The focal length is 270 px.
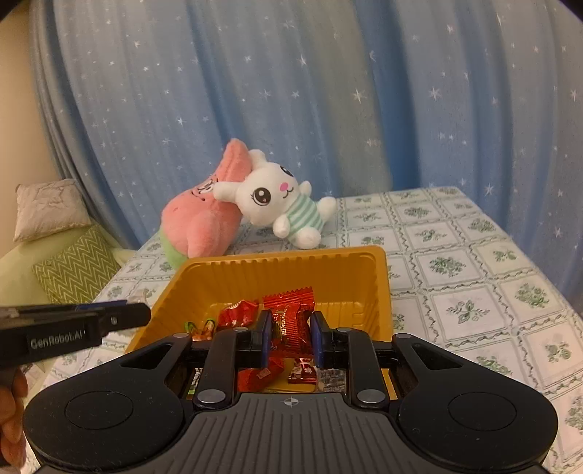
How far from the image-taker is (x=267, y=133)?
66.5 cm

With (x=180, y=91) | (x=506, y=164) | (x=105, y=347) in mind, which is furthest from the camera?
(x=180, y=91)

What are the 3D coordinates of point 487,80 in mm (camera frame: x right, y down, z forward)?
(456, -398, 413)

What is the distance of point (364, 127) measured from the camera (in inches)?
20.03

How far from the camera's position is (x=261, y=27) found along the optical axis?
0.50m

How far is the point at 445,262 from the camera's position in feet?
1.12

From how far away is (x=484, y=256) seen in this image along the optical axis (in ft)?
1.06

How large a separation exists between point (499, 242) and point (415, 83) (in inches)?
15.50

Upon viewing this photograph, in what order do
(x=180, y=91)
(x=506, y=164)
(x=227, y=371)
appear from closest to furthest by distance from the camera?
(x=227, y=371) → (x=506, y=164) → (x=180, y=91)

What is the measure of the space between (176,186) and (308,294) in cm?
87.5

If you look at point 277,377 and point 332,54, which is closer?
point 277,377

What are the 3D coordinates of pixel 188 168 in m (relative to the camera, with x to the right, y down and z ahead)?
(-0.337, -0.274, 0.820)

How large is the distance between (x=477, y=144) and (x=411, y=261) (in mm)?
399

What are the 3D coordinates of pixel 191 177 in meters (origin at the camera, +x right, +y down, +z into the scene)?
(-0.331, -0.248, 0.836)

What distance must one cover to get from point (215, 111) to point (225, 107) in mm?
33

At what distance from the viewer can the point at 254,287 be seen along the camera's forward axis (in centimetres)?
35.0

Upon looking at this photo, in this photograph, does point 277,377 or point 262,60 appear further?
point 262,60

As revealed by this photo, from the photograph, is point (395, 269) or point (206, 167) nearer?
point (395, 269)

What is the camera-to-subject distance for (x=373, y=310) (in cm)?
25.1

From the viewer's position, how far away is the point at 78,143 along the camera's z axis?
3.041ft

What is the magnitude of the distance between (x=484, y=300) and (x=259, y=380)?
274 millimetres

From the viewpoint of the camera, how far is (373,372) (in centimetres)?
6.7

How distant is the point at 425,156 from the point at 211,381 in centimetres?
66.5
